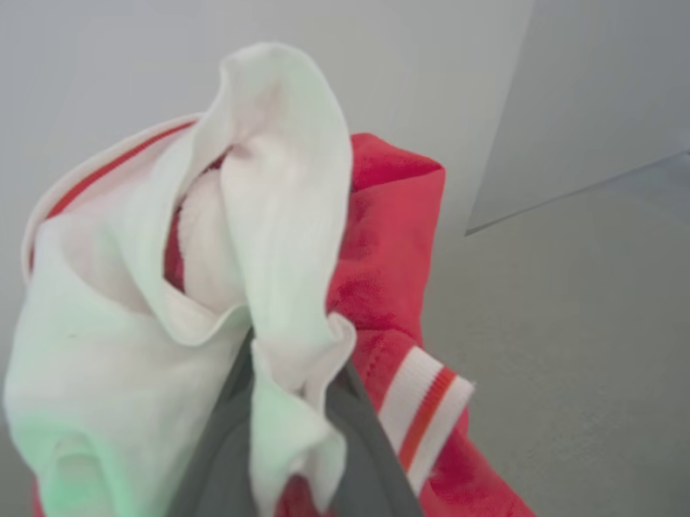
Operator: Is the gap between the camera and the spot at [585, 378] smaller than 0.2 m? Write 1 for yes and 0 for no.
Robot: 0
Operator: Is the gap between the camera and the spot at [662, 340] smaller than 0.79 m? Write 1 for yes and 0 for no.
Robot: 1
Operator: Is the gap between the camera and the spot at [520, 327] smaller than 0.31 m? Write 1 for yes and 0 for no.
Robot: 0
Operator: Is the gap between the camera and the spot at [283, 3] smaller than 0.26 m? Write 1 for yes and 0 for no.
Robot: 0
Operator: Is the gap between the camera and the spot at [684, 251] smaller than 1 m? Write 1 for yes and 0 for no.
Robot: 1
